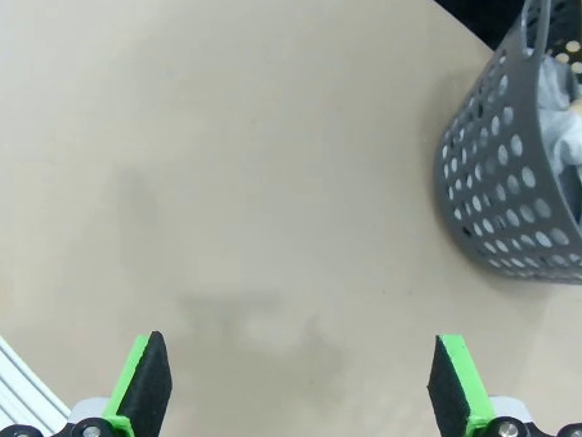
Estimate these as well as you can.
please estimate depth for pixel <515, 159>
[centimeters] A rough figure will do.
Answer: Estimated at 28 cm.
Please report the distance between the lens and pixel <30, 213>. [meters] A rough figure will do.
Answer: I'd say 0.40 m.
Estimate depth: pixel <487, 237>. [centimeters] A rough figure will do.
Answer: I'd estimate 38 cm.
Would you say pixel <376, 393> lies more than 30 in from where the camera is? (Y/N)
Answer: N
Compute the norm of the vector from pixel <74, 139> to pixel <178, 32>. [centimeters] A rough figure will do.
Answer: Straight line: 15 cm.
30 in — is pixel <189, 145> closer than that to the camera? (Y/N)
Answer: Y
